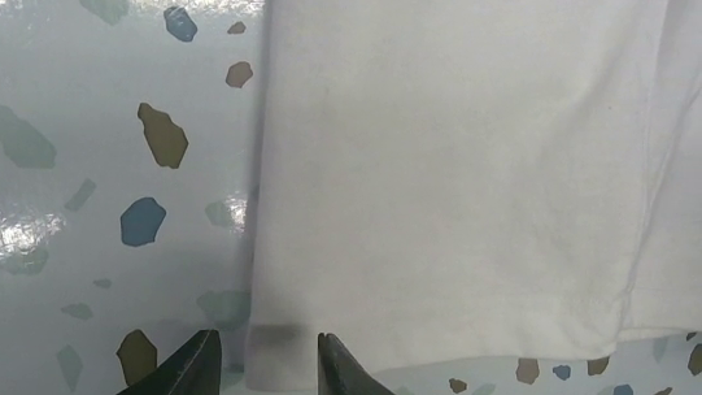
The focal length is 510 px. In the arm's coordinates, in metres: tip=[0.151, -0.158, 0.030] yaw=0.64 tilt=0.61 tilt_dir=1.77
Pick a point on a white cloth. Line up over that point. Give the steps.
White cloth: pixel (478, 114)
Where the gripper would land: (250, 312)
Error right in the picture ≈ 0.082 m
Error up in the picture ≈ 0.063 m
Picture right, in the arm's axes = (cos(yaw), sin(yaw)) = (cos(0.64), sin(0.64)) = (0.802, 0.597)
Picture up, in the arm's axes = (-sin(yaw), cos(yaw)) = (-0.597, 0.802)
Move = error right * picture right + error up * picture up = 0.082 * (0.802, 0.597) + 0.063 * (-0.597, 0.802) = (0.028, 0.099) m
Goal = tip + move = (0.151, -0.158) + (0.028, 0.099) = (0.179, -0.059) m
Length of the move = sqrt(0.028^2 + 0.099^2) = 0.103 m
Lined up before moving (within 0.02 m)? 0.103 >= 0.02, so no
